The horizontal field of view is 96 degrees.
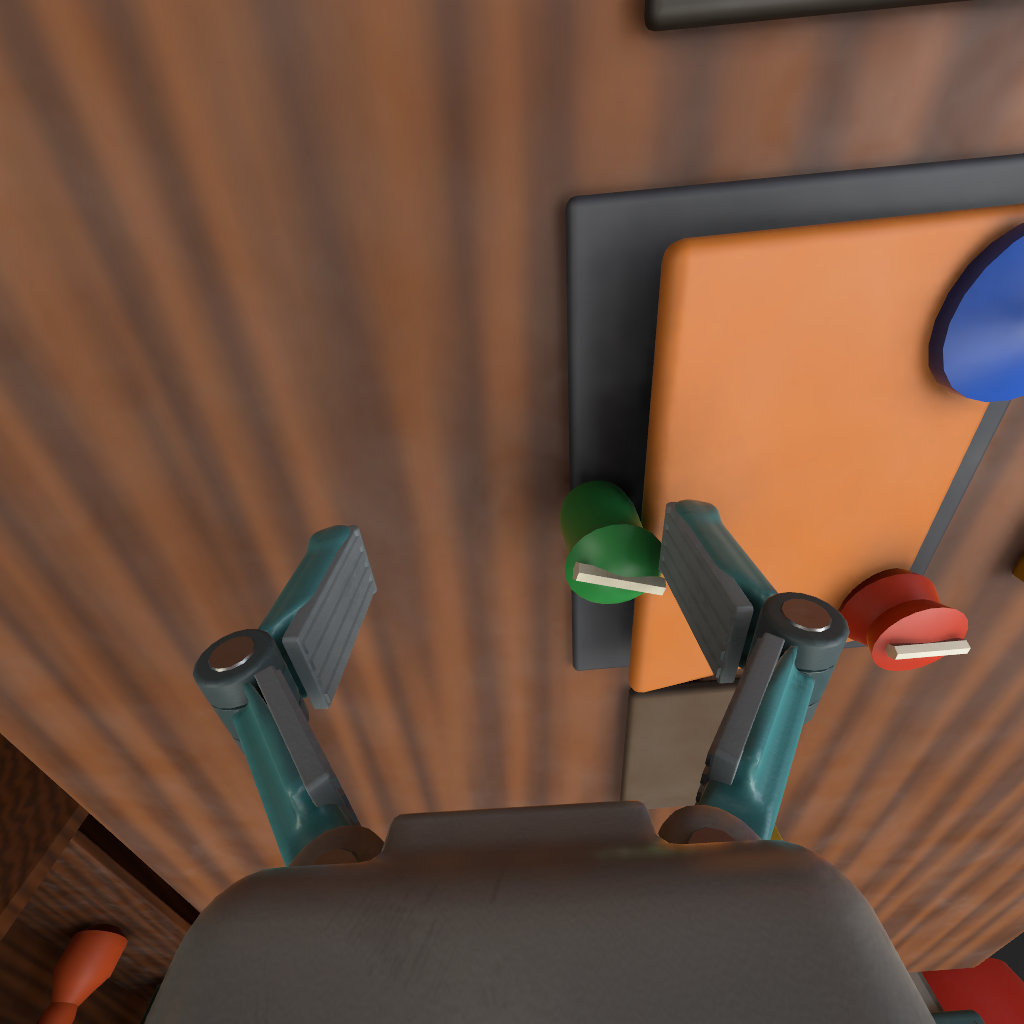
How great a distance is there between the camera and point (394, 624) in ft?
0.71

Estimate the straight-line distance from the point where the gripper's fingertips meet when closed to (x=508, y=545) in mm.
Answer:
61

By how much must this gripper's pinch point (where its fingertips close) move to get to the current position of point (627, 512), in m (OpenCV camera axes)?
(0.037, -0.012, 0.015)

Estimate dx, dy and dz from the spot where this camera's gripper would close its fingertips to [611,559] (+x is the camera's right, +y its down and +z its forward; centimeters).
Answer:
(2.9, 0.2, 0.0)

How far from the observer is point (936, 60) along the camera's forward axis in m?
0.12

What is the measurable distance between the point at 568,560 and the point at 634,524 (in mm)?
23

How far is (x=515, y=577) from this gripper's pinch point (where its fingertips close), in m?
0.07

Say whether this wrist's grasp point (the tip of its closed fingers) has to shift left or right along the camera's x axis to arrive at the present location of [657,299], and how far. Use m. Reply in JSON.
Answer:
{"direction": "right", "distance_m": 0.044}

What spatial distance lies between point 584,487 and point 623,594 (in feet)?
0.14

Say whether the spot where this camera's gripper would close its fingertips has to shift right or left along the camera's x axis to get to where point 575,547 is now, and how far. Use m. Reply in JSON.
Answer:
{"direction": "right", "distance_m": 0.019}

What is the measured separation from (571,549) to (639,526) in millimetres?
22

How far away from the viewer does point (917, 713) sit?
27.1 centimetres

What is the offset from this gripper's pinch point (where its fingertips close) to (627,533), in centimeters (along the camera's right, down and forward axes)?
(3.4, -0.6, 0.1)

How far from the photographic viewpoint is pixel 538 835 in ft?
0.18

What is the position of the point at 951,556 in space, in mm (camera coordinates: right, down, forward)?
(200, 20, 209)

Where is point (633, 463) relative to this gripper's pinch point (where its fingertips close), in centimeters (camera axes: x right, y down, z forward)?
(4.5, -3.0, 3.6)

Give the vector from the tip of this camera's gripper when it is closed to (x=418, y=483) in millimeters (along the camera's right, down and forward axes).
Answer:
(-37, -23, 43)

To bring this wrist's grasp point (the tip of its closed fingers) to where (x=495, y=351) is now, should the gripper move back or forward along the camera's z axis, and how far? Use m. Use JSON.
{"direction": "forward", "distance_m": 0.018}

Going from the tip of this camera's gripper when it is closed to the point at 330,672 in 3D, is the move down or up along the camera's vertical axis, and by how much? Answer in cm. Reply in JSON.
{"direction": "down", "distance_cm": 2.6}

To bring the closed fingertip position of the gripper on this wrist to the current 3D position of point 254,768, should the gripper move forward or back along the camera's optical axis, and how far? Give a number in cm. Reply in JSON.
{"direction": "back", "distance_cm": 5.6}
